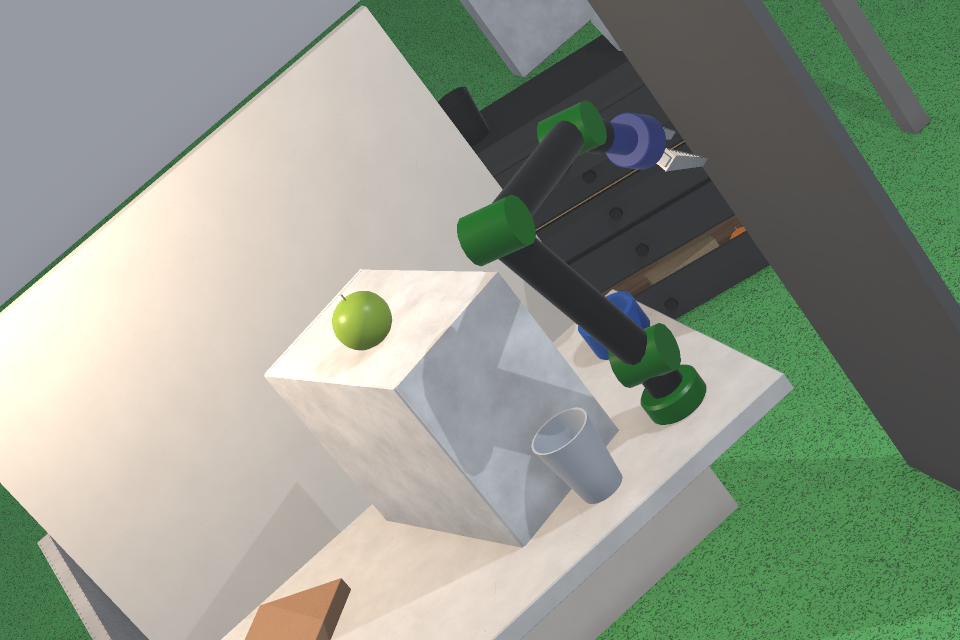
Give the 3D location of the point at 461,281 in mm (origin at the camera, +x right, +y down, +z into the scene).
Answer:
(-24, -51, 2806)

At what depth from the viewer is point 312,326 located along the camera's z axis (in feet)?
9.81

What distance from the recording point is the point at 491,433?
2763mm

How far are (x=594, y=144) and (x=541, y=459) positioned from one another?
1.469ft

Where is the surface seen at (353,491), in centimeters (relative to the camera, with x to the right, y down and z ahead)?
(-20.4, 27.6, 342.1)

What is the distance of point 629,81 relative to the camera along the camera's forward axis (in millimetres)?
4240

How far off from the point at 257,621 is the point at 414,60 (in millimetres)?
3759

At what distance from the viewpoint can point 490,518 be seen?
2.80 metres

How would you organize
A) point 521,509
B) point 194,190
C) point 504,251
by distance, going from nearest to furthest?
point 504,251, point 521,509, point 194,190

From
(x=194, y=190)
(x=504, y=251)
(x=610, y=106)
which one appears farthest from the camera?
(x=610, y=106)

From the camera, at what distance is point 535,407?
280.1 cm

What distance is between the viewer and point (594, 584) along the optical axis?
11.905 feet

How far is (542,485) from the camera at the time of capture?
2.81m

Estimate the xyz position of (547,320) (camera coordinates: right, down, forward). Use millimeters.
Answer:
(111, 1, 3481)

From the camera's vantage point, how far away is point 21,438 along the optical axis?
125.83 inches

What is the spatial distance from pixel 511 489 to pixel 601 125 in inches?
20.58

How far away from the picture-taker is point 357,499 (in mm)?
3426

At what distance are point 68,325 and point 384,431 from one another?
0.63m

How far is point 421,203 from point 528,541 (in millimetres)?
744

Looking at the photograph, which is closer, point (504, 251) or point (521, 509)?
point (504, 251)

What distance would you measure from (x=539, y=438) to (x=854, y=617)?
0.78 meters

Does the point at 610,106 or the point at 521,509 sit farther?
the point at 610,106

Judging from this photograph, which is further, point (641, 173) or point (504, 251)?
point (641, 173)
